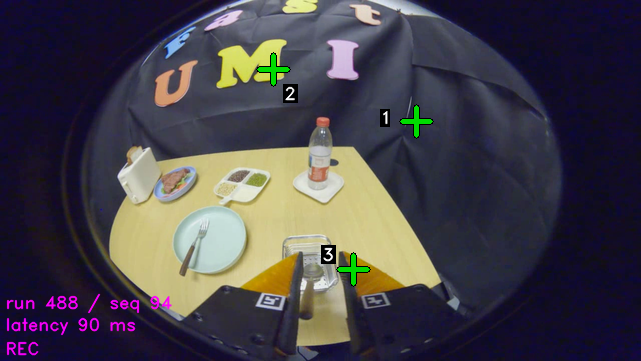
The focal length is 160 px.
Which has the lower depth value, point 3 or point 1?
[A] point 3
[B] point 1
[A] point 3

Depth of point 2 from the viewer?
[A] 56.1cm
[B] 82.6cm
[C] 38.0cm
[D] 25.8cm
[A] 56.1cm

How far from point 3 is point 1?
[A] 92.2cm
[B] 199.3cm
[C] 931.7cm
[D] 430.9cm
[A] 92.2cm

